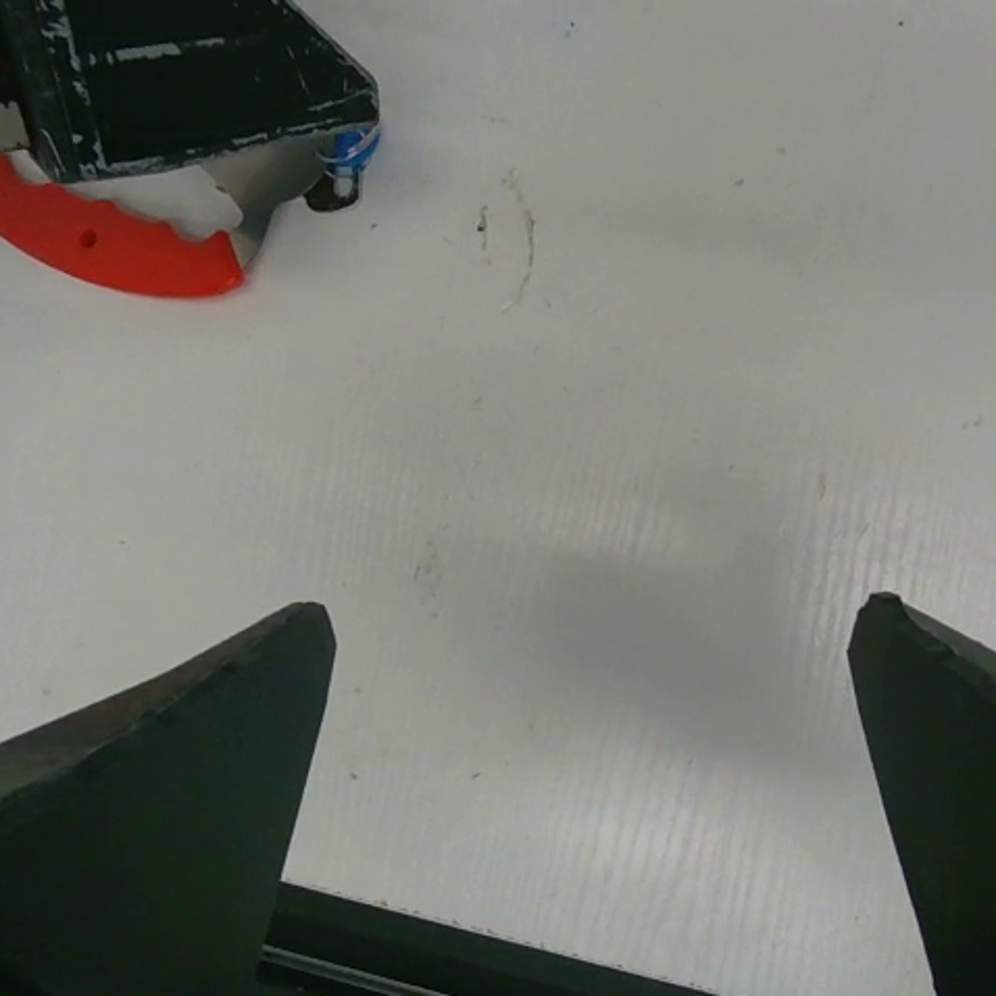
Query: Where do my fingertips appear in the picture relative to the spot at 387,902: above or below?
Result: above
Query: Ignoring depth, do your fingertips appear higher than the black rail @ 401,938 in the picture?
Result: yes
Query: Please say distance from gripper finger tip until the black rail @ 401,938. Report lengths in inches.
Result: about 8.3 inches
